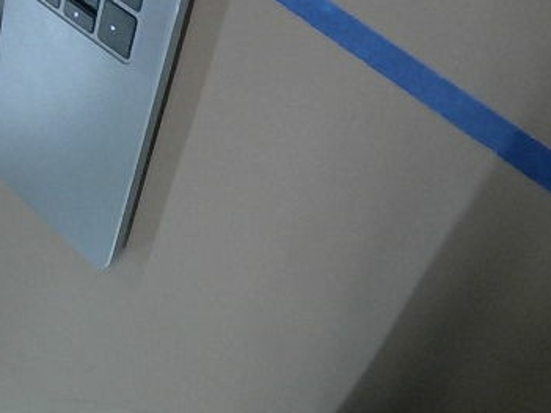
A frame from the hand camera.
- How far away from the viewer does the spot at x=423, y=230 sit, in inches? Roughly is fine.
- 8 inches from the camera.
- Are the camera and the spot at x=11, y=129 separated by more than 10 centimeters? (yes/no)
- yes
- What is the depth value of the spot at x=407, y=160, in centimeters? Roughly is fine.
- That's 21 centimeters.
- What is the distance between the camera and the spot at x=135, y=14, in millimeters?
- Roughly 247 millimeters.
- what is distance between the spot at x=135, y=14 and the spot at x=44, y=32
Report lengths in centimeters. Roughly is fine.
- roughly 5 centimeters
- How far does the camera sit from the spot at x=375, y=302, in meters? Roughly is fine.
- I'd say 0.23 meters.
